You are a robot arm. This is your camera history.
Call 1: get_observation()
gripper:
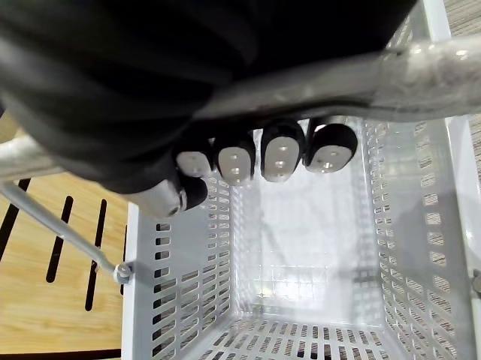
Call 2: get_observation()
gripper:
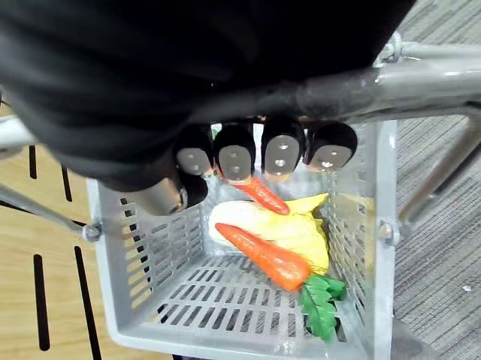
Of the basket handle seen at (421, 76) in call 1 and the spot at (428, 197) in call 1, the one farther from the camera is the spot at (428, 197) in call 1.
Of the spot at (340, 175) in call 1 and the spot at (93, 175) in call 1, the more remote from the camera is the spot at (340, 175) in call 1.
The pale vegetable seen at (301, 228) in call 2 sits 32.4 centimetres from the camera.
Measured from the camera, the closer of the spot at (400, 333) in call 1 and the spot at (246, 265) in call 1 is the spot at (400, 333) in call 1.
